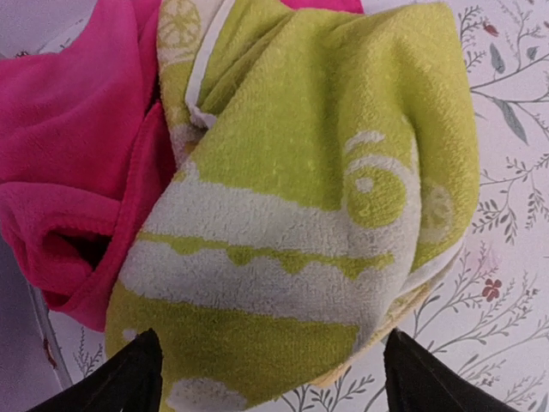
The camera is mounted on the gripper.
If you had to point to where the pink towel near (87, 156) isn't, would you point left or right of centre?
right
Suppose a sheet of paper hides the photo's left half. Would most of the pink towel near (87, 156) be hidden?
yes
